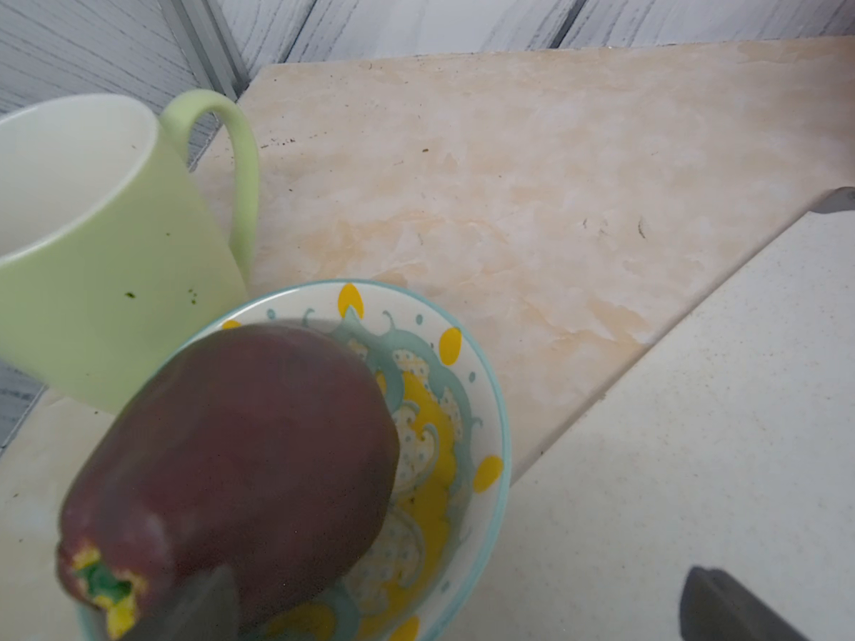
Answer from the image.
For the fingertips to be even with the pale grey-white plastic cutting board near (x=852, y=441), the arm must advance 2.4 in.
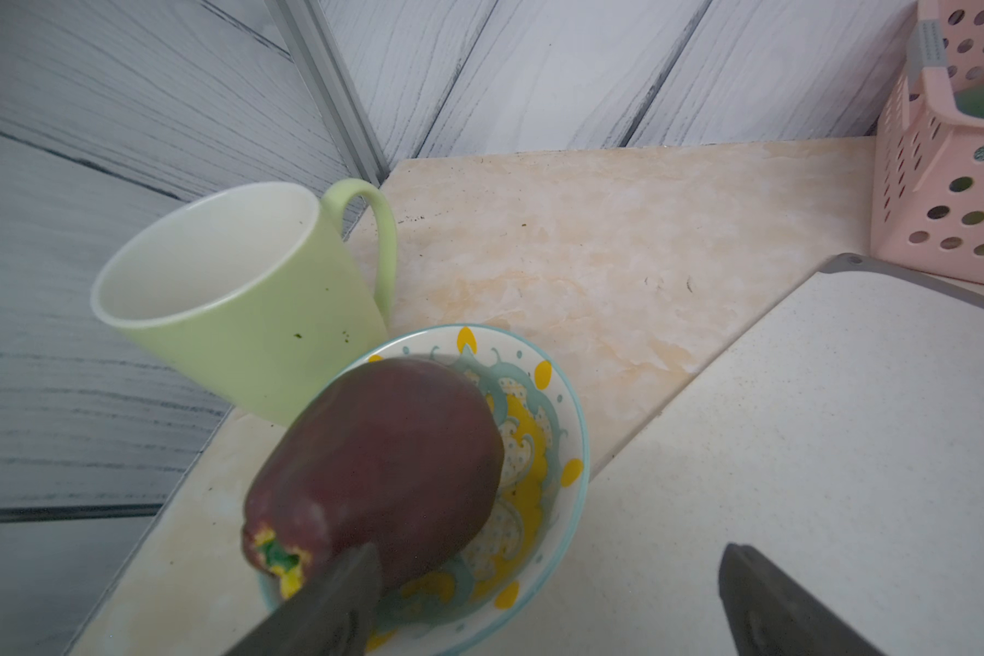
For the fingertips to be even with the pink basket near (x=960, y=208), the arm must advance 5.5 in.
